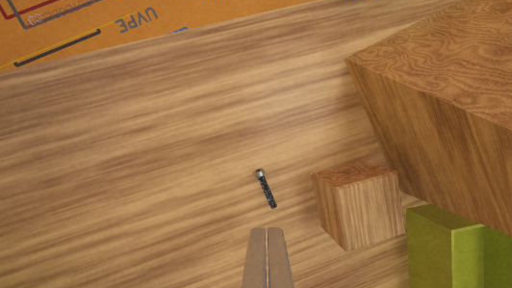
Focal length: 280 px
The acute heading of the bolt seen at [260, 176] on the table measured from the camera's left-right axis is 67 deg.
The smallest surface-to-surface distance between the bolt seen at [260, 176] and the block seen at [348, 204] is 23 millimeters.
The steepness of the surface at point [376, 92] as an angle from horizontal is 90 deg.
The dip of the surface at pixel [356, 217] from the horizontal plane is 0 deg.
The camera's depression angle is 78 deg.
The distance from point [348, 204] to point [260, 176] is 46 millimeters.
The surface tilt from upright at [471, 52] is 27 deg.
